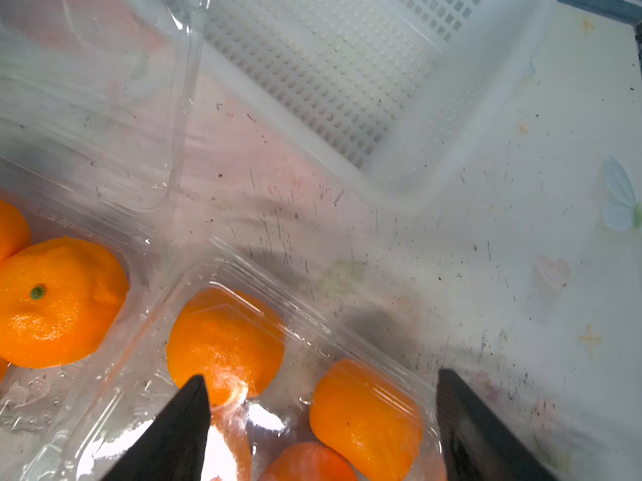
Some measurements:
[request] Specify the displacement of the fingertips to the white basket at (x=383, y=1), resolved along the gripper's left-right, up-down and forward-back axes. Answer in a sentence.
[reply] The white basket is 3.0in right, 4.1in up and 14.5in forward.
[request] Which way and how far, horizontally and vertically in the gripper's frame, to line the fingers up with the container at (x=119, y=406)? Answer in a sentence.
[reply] The in-plane displacement from the gripper axis to the container at (x=119, y=406) amounts to 5.6in left and 5.8in down.
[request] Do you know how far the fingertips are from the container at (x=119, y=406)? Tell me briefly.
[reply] Roughly 8.8in.
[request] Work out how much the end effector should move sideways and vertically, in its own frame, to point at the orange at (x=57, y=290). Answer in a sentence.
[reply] The sideways and vertical offset from the gripper's axis to the orange at (x=57, y=290) is 6.3in left and 2.0in down.
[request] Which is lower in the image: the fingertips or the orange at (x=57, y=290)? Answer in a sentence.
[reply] In the image, the fingertips appear lower than the orange at (x=57, y=290).
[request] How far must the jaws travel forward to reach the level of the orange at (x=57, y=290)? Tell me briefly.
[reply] Approx. 3.7in.
